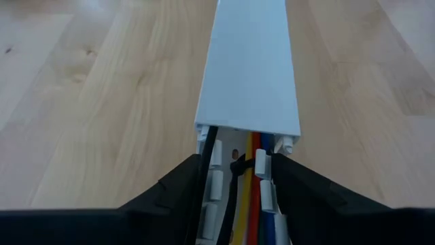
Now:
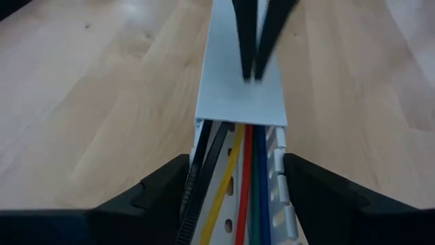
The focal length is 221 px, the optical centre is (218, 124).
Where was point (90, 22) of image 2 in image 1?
[12, 44]
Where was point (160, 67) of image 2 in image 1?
[107, 89]
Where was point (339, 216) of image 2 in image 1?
on the gripper
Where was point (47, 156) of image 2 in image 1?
out of view
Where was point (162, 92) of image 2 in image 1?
[113, 123]
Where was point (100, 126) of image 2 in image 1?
[37, 186]
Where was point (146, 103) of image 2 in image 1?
[94, 141]
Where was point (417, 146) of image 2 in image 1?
[417, 137]
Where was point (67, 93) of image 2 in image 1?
out of view
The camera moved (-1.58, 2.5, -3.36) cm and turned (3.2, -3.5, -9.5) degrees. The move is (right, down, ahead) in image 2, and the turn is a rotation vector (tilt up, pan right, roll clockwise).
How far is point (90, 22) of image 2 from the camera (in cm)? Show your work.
In image 1: (12, 44)
Lens distortion: small
Without the rotation = (12, 44) rotated by (-3.2, 3.5, 9.5) degrees = (53, 32)
Shift in x = 53 − 90 = -37 px
Pixels from centre = 53 − 218 = -165 px
Depth = (focal length × move right − pixels from centre × move ahead) / shift = (221 × (-1.58) − (-165) × (-3.36)) / (-37) = (-349.18 − 554.4) / (-37) = -903.58 / (-37) = 24.4 cm
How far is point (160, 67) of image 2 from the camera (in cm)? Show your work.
In image 1: (107, 89)
Lens distortion: small
Without the rotation = (107, 89) rotated by (-3.2, 3.5, 9.5) degrees = (130, 86)
Shift in x = 130 − 160 = -30 px
Pixels from centre = 130 − 218 = -88 px
Depth = (focal length × move right − pixels from centre × move ahead) / shift = (221 × (-1.58) − (-88) × (-3.36)) / (-30) = (-349.18 − 295.68) / (-30) = -644.86 / (-30) = 21.5 cm
